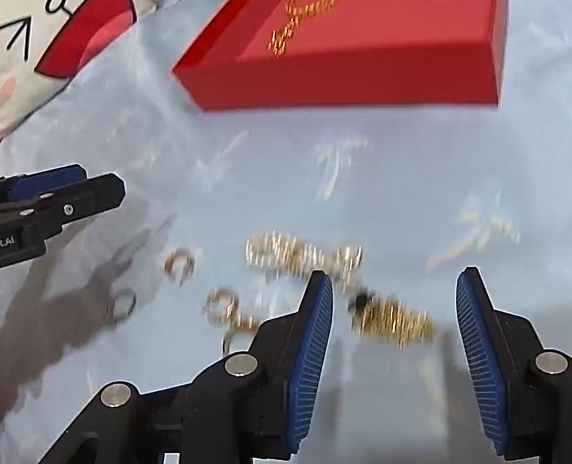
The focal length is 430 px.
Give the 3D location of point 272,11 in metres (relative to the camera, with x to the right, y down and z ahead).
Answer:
(-0.023, -0.223, 0.399)

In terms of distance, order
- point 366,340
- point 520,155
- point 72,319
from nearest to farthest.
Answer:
point 366,340, point 520,155, point 72,319

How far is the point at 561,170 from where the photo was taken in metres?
0.179

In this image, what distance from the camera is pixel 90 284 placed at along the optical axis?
0.264 metres

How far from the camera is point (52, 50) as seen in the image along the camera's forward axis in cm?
53.8

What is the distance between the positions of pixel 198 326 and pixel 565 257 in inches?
6.89

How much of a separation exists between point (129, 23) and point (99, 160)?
0.332m

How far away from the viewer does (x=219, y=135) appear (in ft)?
1.029

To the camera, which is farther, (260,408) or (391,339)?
(391,339)

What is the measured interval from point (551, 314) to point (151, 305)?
20.0 centimetres

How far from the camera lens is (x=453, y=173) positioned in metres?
0.207

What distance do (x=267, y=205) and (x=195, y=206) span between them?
0.178 ft

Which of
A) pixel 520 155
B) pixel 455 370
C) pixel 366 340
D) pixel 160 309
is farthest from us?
pixel 160 309

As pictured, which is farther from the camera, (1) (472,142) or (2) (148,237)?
(2) (148,237)

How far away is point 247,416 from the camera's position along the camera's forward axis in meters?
0.076

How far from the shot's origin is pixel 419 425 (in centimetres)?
14.2

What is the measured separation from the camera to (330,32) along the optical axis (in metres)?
0.332

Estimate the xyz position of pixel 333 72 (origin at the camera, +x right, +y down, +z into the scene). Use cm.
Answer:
(2.6, -9.7, 24.7)

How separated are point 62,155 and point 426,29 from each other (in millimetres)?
381

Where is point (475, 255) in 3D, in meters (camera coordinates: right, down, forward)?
(0.082, 0.012, 0.174)

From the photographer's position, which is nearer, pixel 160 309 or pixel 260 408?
pixel 260 408

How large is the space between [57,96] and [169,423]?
2.120 ft

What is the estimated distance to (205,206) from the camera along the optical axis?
267 millimetres
